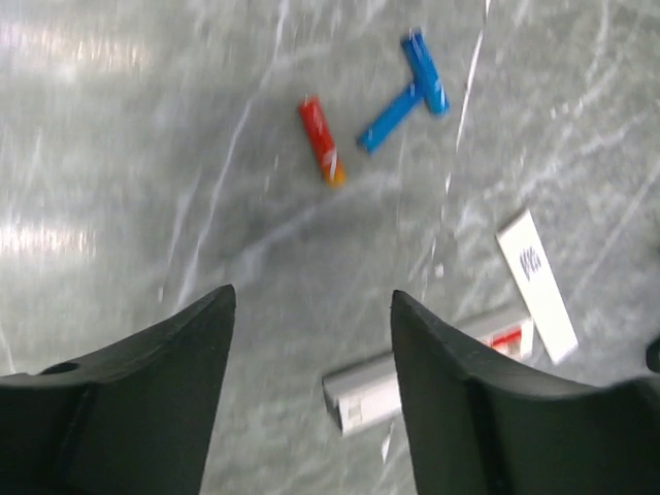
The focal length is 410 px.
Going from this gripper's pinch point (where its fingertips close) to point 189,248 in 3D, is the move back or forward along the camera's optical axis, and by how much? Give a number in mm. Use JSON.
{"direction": "forward", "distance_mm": 45}

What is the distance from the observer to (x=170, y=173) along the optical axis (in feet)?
0.590

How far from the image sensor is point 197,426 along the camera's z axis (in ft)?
0.361

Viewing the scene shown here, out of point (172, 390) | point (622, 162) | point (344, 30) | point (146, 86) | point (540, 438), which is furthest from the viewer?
point (622, 162)

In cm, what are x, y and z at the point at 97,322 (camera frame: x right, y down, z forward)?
(-10.9, 3.4, 18.9)

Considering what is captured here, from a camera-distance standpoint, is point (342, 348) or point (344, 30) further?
point (342, 348)

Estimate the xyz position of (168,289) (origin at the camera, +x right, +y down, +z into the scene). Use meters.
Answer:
(-0.078, 0.019, 0.197)

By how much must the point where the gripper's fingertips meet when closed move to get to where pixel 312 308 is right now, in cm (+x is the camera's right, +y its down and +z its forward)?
(-0.3, 1.6, 8.2)

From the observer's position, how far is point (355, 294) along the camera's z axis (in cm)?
23.9

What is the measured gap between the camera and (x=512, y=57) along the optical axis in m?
0.226

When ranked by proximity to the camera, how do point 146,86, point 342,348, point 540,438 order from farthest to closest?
point 342,348
point 146,86
point 540,438

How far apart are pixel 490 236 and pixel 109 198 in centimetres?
22.1

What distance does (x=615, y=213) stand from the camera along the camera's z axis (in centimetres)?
30.6

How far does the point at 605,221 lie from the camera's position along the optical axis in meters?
0.304

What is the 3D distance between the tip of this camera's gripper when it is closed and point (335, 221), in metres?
0.077

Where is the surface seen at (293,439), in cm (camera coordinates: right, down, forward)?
(-2.3, 12.2, 25.9)

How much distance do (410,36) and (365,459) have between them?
0.273 meters

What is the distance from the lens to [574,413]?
4.4 cm

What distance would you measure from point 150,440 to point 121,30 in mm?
152

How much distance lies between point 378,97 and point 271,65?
57 mm

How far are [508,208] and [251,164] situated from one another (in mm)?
171

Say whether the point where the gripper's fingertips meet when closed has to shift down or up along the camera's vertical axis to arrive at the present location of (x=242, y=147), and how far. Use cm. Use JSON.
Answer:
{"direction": "up", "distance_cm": 6.5}

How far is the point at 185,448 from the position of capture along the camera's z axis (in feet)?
0.332

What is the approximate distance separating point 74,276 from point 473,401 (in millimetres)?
178

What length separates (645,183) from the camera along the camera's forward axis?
30.7 centimetres

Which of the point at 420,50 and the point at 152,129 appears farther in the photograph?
the point at 420,50

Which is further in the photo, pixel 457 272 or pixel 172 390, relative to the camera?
pixel 457 272
